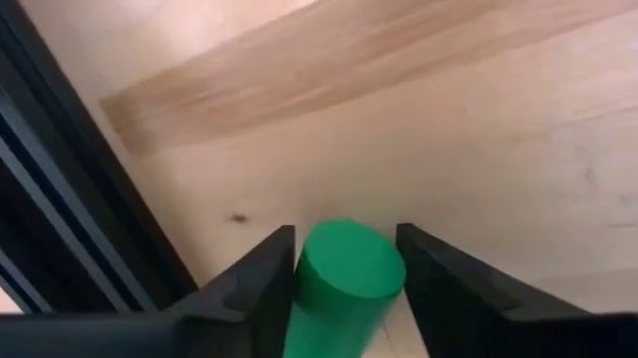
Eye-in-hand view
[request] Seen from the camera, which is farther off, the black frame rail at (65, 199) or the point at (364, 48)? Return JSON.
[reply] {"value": "black frame rail at (65, 199)"}
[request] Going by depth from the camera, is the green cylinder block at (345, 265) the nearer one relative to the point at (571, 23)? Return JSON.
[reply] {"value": false}
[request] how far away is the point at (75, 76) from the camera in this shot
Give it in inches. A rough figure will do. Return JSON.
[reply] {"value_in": 4}
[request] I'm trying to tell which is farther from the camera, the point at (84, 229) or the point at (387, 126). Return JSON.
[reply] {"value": "point at (84, 229)"}
